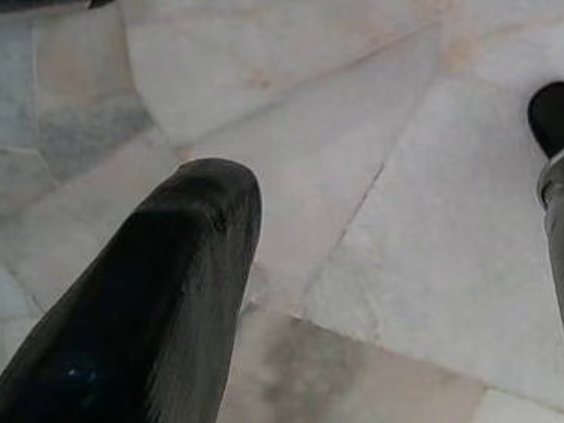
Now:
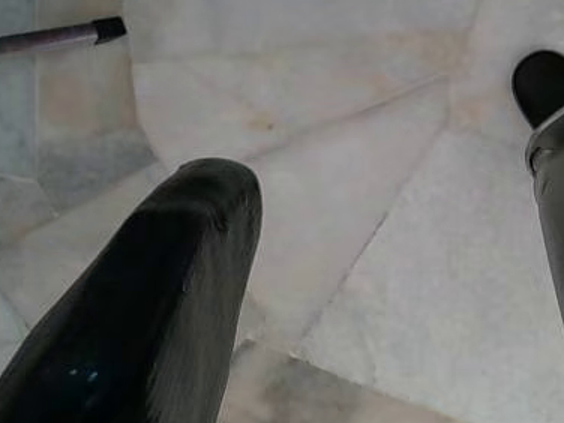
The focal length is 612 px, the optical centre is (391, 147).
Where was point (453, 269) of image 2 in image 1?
[453, 218]
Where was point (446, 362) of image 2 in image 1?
[449, 315]
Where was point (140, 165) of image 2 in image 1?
[138, 130]
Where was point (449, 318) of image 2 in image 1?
[450, 270]
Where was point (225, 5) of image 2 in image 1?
out of view
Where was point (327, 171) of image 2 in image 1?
[323, 125]
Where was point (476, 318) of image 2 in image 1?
[478, 268]
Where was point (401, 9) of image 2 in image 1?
out of view
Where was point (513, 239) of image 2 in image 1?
[512, 184]
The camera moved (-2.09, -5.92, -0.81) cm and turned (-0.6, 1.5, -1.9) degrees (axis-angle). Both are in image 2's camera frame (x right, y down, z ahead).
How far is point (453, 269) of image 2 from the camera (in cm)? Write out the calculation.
Match in image 1: (453, 218)
Lens distortion: small
Without the rotation = (453, 218) rotated by (0.6, -1.5, 1.9) degrees = (435, 213)
Shift in y = 213 − 269 = -56 px
Pixels from centre = 213 − 147 = 66 px
Depth = (focal length × move down − pixels from centre × move ahead) ÷ shift = (612 × (-5.92) − 66 × (-0.81)) ÷ (-56) = (-3623.04 − (-53.46)) ÷ (-56) = -3569.58 ÷ (-56) = 63.7 cm
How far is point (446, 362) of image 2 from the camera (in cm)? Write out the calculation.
Match in image 1: (449, 315)
Lens distortion: small
Without the rotation = (449, 315) rotated by (0.6, -1.5, 1.9) degrees = (427, 309)
Shift in y = 309 − 362 = -53 px
Pixels from centre = 309 − 147 = 162 px
Depth = (focal length × move down − pixels from centre × move ahead) ÷ shift = (612 × (-5.92) − 162 × (-0.81)) ÷ (-53) = (-3623.04 − (-131.22)) ÷ (-53) = -3491.82 ÷ (-53) = 65.9 cm
